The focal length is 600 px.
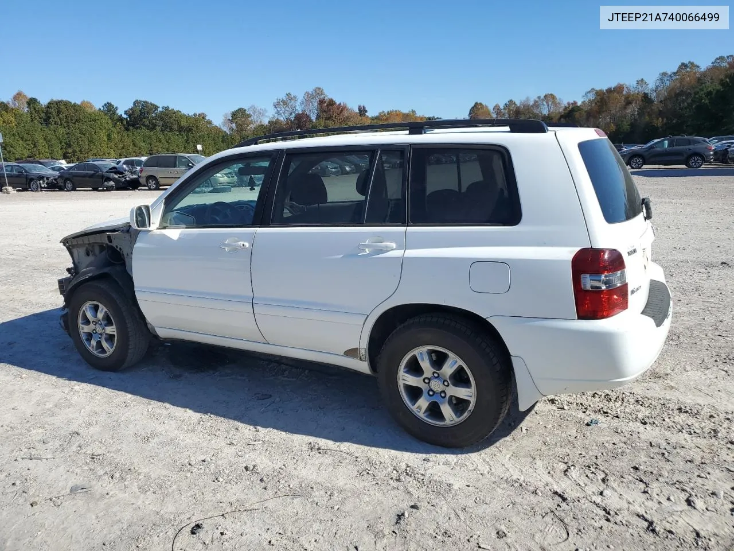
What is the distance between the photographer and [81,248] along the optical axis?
5449 millimetres

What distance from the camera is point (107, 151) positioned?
58.0 m

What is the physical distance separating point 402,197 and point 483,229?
23.1 inches

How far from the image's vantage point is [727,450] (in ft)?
11.4

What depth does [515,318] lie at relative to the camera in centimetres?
333

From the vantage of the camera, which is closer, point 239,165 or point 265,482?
point 265,482

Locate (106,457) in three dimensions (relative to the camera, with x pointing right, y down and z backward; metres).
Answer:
(-1.61, 1.12, -3.69)

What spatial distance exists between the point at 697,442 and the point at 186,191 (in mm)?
3945

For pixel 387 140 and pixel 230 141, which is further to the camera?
pixel 230 141

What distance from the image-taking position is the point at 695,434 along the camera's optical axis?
145 inches

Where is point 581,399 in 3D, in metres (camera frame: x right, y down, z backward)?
(1.55, 0.89, -4.31)

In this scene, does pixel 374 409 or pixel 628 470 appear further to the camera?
pixel 374 409

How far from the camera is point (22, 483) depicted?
11.2ft

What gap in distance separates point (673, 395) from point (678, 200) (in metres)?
15.0

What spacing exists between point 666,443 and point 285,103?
75421mm

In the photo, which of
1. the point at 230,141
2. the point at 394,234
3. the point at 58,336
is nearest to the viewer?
the point at 394,234

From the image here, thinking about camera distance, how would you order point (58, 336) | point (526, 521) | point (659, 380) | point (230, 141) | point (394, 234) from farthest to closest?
point (230, 141) → point (58, 336) → point (659, 380) → point (394, 234) → point (526, 521)

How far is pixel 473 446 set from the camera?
3.71 metres

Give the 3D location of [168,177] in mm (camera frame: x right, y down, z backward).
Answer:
(-10159, -5013, -30609)

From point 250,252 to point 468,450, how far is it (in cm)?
199

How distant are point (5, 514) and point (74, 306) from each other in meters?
2.36

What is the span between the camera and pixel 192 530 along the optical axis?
2957 millimetres

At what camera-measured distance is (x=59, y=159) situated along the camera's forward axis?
54281mm
